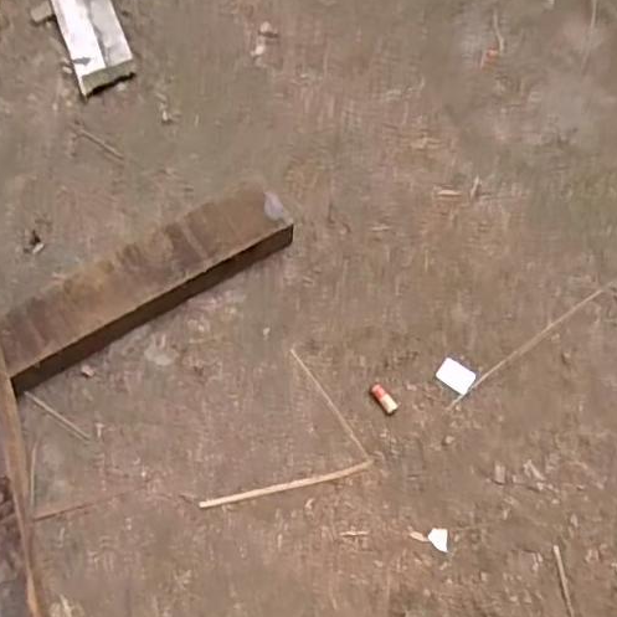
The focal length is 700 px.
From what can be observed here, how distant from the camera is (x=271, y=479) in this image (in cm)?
57.8

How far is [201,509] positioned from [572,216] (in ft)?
1.41

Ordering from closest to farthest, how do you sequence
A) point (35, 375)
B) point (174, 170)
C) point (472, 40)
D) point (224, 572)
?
1. point (224, 572)
2. point (35, 375)
3. point (174, 170)
4. point (472, 40)

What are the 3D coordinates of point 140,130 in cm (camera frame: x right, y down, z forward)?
(-16.1, -16.3, 71.4)

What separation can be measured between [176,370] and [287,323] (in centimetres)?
10.6

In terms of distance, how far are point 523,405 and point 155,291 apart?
0.33 meters

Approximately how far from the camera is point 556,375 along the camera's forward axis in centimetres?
61.6

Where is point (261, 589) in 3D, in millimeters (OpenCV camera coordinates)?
(-38, 225, 534)

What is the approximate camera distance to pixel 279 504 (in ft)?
1.86

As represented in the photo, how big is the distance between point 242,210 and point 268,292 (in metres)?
0.07

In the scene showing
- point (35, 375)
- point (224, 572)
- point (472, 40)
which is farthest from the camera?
point (472, 40)

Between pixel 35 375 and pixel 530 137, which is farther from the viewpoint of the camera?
pixel 530 137

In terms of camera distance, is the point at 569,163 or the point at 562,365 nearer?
the point at 562,365

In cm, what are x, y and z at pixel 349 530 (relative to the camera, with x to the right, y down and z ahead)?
(3.4, 18.4, 55.9)

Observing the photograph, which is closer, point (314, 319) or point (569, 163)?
point (314, 319)

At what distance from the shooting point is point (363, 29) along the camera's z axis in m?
0.77

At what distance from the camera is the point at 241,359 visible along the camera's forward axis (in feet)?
2.03

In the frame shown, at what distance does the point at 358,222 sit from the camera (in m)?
0.68

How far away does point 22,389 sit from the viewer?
59.4 cm

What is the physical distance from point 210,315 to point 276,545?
21.2 centimetres

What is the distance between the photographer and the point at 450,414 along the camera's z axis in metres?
0.60

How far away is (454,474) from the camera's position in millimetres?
579

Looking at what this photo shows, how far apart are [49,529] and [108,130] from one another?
1.260 feet
